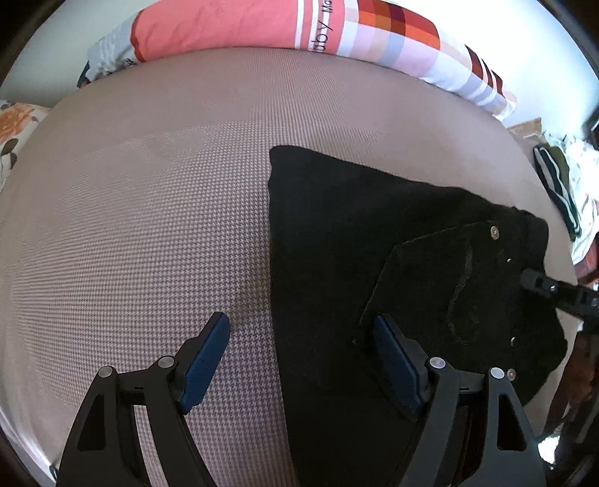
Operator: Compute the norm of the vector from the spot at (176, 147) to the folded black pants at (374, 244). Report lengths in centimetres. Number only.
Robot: 17.7
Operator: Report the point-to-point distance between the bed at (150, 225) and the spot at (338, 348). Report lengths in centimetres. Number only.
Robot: 14.3
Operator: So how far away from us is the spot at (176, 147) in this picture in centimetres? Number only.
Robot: 16.4
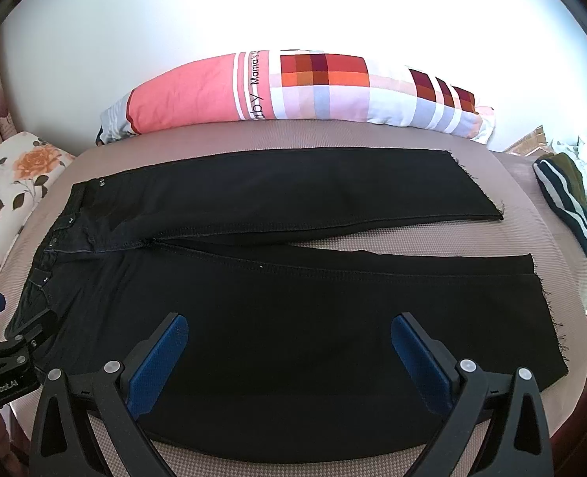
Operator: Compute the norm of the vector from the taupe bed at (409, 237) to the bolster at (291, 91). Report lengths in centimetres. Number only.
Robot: 34.2
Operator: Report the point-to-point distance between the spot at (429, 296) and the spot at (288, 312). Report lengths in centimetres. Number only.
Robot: 14.0
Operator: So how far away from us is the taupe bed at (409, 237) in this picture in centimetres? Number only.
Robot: 26.3
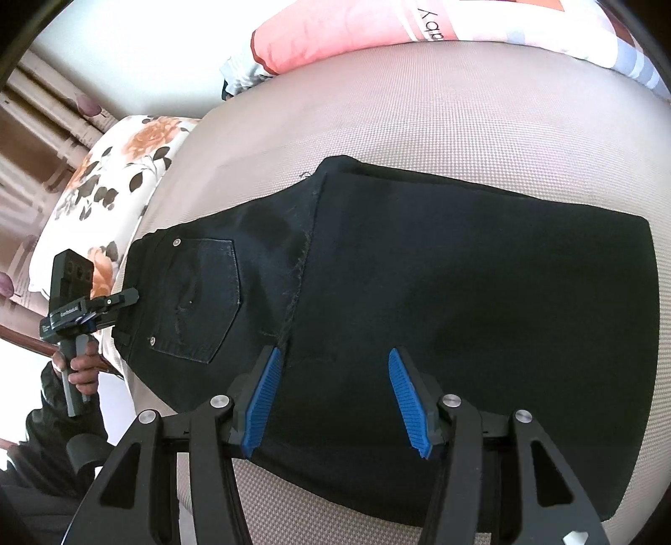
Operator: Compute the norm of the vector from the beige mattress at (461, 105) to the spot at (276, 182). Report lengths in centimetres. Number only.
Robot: 20.6
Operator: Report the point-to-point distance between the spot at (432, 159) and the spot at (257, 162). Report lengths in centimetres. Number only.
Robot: 20.5
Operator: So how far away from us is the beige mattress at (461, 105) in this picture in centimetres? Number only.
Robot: 18.3
